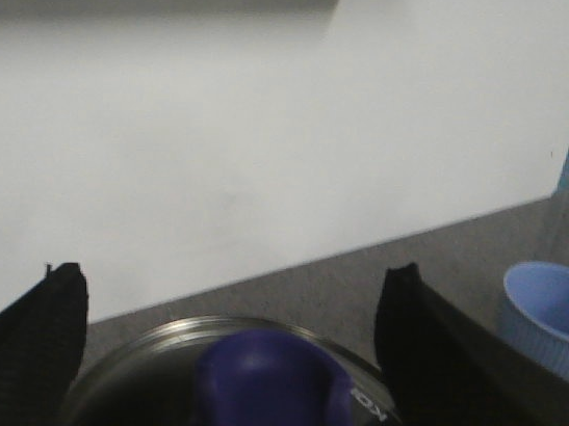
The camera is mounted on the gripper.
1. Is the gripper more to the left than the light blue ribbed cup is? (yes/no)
Yes.
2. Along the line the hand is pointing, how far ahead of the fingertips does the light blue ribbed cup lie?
171 millimetres.
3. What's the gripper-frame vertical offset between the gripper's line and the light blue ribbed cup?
Down 153 millimetres.
